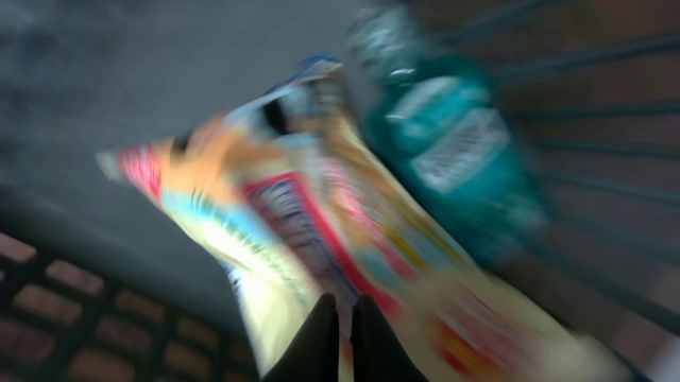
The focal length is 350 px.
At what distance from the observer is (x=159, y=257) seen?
0.694ft

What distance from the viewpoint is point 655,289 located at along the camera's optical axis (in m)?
0.192

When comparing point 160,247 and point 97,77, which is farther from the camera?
point 160,247

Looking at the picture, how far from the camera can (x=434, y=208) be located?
213 mm

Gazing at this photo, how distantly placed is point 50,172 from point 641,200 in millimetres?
348

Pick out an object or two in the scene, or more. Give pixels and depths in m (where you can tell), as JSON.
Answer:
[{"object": "teal-labelled package", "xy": [457, 149], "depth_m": 0.203}, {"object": "colourful crinkled snack packet", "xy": [308, 233]}]

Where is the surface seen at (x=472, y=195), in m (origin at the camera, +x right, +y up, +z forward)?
(0.081, -0.003, 0.215)

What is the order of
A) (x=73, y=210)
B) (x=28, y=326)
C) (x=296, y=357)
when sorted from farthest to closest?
(x=73, y=210) → (x=28, y=326) → (x=296, y=357)

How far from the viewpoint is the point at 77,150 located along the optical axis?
0.190 meters

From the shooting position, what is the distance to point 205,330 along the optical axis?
21.5cm

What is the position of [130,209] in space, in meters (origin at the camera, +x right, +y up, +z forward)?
(-0.126, -0.011, 0.203)

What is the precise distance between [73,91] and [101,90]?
1.3cm

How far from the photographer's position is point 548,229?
250 mm

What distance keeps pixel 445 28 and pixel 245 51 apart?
11.9 centimetres

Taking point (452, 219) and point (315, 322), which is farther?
point (452, 219)

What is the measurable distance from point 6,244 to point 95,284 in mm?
44

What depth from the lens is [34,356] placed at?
5.70 inches

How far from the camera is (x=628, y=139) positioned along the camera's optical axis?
220 mm
